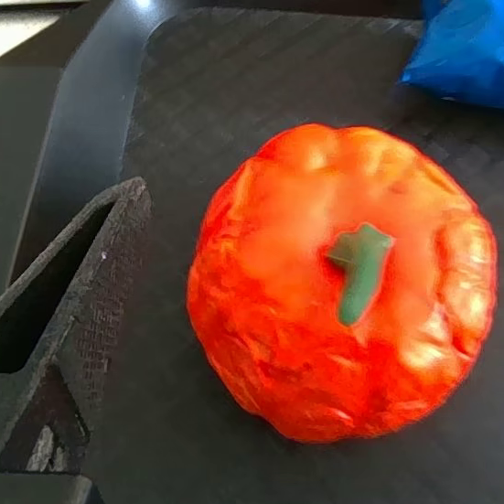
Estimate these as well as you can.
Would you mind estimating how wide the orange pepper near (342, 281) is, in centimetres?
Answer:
Looks like 7.4 centimetres.
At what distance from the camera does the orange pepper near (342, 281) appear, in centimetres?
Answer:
I'd estimate 12.9 centimetres.
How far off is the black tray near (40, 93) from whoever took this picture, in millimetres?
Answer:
Close to 184 millimetres.
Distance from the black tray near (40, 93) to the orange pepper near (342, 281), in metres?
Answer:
Around 0.121 metres, point to point.
